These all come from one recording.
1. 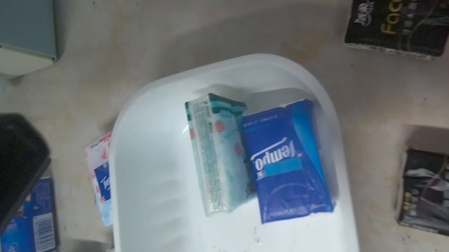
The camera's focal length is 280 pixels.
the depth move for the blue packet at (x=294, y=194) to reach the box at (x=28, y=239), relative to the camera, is farther
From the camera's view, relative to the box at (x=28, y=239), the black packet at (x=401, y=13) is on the right.
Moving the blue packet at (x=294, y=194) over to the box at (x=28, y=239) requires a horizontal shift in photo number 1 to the left.
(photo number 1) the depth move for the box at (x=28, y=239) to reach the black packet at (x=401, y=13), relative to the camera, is closer
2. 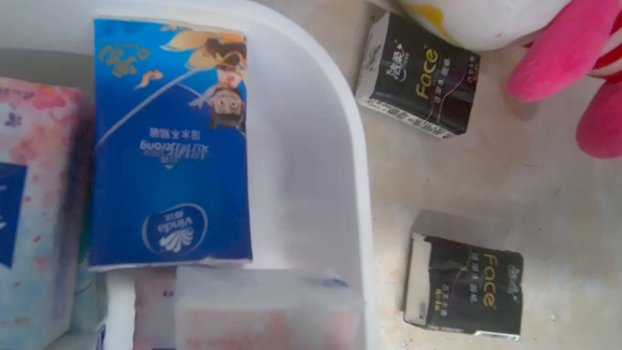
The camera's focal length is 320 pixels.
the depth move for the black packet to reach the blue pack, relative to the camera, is closer
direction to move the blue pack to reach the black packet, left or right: right
